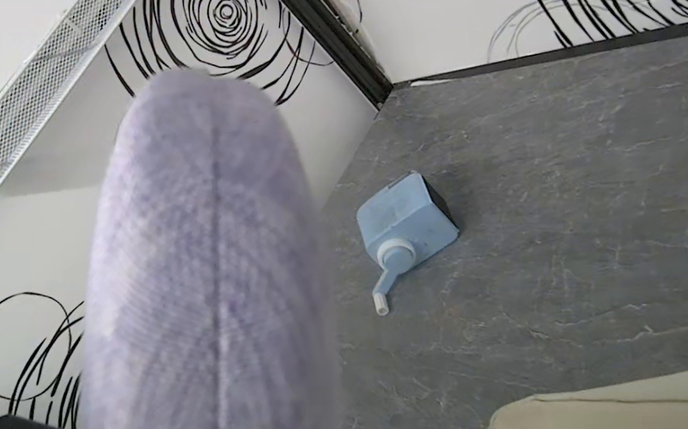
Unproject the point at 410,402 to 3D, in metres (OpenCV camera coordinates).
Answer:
(0.048, 0.147, 0.520)

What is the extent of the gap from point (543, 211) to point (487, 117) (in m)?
0.158

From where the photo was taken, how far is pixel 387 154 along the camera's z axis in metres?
0.764

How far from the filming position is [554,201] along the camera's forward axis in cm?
55.8

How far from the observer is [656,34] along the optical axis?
0.619 metres

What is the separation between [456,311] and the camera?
0.550 metres

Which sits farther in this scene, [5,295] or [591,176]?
[5,295]

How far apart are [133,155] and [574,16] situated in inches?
26.99

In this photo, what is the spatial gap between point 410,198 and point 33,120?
40.2 cm

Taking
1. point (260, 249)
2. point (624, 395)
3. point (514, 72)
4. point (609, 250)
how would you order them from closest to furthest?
point (260, 249) < point (624, 395) < point (609, 250) < point (514, 72)

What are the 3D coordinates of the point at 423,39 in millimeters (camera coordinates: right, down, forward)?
(96, -221, 815)

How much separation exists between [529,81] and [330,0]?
311mm

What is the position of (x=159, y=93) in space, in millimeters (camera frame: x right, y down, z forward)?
(-26, -16, 75)

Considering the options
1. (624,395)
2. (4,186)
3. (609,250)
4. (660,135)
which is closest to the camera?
(624,395)

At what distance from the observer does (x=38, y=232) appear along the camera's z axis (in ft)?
2.035

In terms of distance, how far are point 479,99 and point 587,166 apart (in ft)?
0.597

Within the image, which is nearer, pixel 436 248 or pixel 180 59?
pixel 436 248

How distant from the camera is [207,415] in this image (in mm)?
64

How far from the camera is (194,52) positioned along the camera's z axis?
734 millimetres

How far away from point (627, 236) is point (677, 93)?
0.134 m

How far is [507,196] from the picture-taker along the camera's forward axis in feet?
1.947

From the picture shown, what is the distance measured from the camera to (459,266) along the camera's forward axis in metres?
0.577

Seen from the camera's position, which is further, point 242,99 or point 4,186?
point 4,186
